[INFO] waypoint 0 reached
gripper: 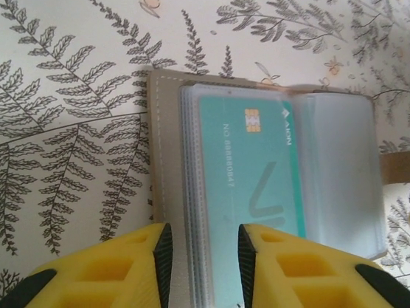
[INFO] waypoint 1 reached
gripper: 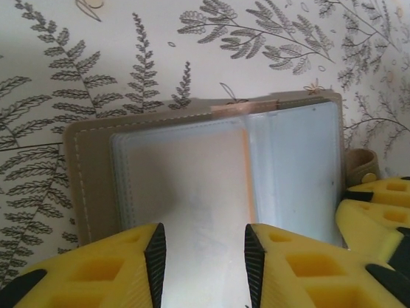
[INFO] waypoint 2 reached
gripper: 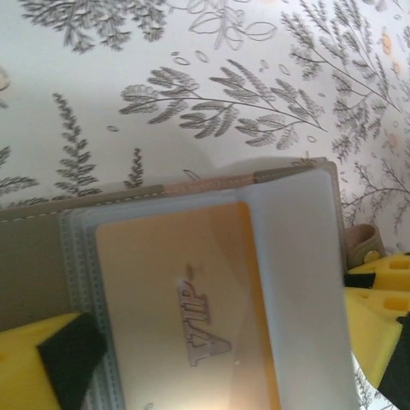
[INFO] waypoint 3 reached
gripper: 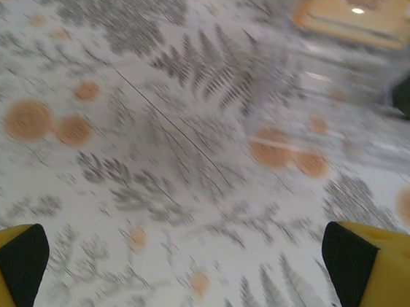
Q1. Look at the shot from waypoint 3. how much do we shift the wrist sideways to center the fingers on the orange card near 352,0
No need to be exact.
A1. right: 12 cm

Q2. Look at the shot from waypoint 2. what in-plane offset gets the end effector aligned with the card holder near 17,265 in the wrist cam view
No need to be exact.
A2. left: 6 cm and up: 2 cm

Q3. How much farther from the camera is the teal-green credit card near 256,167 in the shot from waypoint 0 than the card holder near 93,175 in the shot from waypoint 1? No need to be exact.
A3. 3 cm

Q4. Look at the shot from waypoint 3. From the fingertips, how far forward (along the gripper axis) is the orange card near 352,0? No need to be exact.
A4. roughly 16 cm

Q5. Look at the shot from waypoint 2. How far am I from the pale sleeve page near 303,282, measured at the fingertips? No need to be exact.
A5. roughly 5 cm

